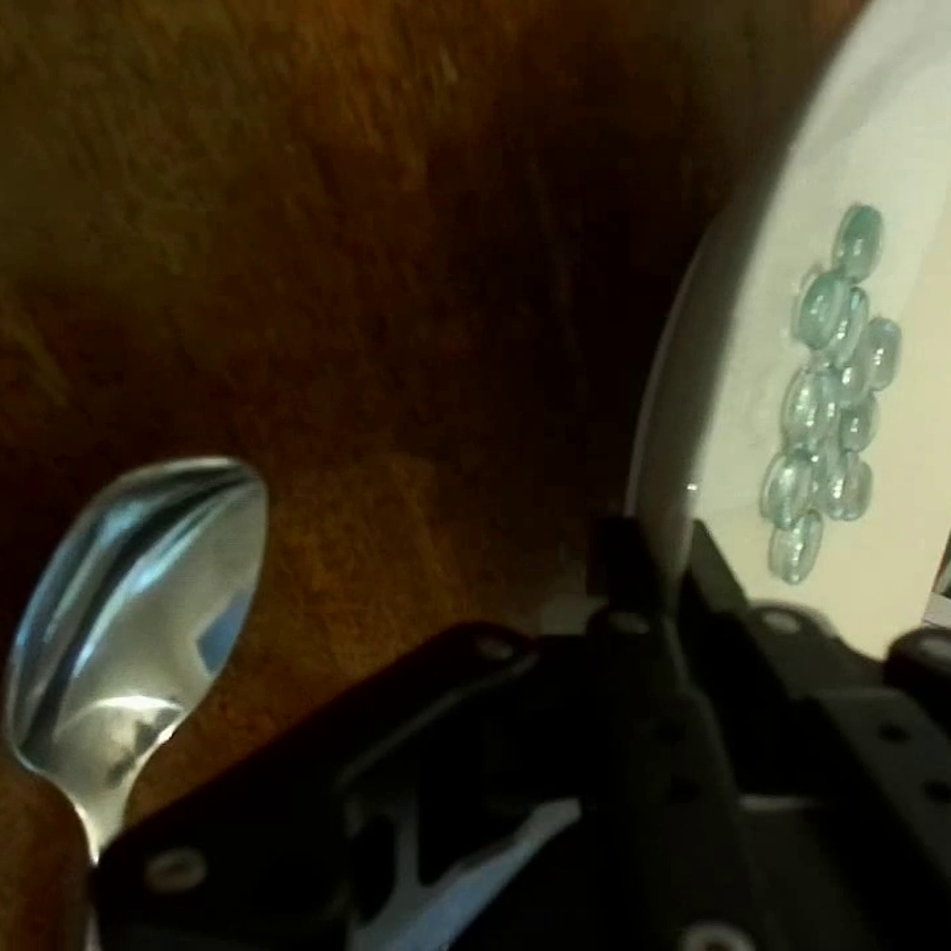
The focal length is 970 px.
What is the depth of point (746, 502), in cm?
21.9
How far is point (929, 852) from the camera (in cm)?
7.9
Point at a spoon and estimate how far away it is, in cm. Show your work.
Position in the image: (151, 576)
Edge pixels: (35, 773), (232, 461)
Size in the image = sqrt((232 - 35)^2 + (773 - 461)^2) = 369 px
True size: about 5.7 cm
Distance = focal length * true size / size in the image = 970 * 5.7 / 369 = 15.0 cm
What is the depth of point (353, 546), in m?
0.195
